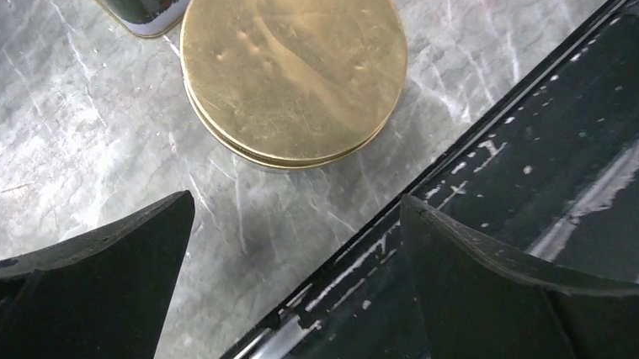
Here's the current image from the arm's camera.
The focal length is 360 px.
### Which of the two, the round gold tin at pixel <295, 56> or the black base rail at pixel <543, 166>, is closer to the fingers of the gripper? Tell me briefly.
The round gold tin, it's closer.

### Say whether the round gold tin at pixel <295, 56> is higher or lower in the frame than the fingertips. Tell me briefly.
The round gold tin at pixel <295, 56> is higher in the frame.

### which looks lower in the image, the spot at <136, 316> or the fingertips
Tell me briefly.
The spot at <136, 316> is lower in the image.

